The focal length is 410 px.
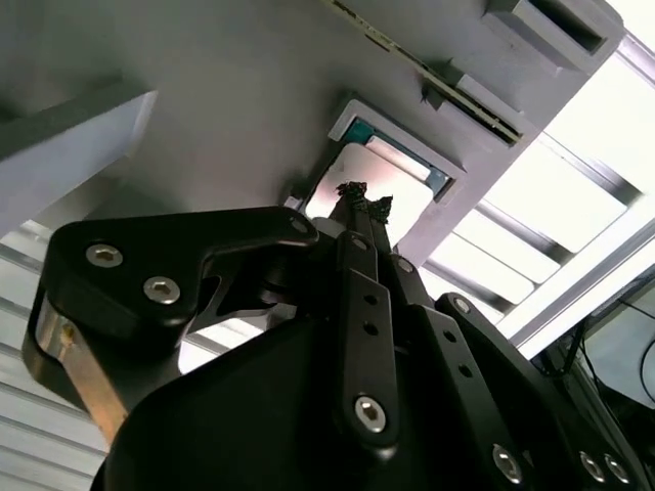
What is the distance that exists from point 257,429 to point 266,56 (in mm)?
139

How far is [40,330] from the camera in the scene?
0.08m

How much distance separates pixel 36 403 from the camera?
0.29 meters

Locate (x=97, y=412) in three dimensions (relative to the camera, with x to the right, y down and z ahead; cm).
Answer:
(-3.9, 2.9, 6.8)

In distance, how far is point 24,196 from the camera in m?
0.11

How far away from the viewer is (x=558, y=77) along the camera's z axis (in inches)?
6.06

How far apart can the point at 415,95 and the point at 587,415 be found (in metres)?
1.08

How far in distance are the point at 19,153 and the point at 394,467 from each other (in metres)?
0.11

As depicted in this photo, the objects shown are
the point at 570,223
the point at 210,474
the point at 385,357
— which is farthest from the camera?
the point at 570,223

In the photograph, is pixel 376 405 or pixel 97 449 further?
pixel 97 449

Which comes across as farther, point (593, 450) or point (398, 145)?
point (398, 145)

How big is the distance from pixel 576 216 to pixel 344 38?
136 mm

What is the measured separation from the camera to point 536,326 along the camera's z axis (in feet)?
0.75

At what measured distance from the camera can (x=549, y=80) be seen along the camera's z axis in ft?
0.51

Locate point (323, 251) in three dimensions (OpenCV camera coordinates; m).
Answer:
(-0.001, 0.002, 0.119)

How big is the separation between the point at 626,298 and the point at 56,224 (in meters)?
1.29

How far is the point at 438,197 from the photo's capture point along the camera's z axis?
17.1cm

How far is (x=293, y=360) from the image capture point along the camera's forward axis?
7.6cm

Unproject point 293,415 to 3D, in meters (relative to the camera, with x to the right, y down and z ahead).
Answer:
(-0.005, 0.028, 0.065)

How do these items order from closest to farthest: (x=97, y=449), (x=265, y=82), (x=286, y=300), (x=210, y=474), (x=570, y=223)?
(x=210, y=474) → (x=286, y=300) → (x=265, y=82) → (x=570, y=223) → (x=97, y=449)

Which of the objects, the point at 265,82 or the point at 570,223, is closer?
the point at 265,82

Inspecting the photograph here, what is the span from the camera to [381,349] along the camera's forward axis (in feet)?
0.26

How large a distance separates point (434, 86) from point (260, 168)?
0.260ft
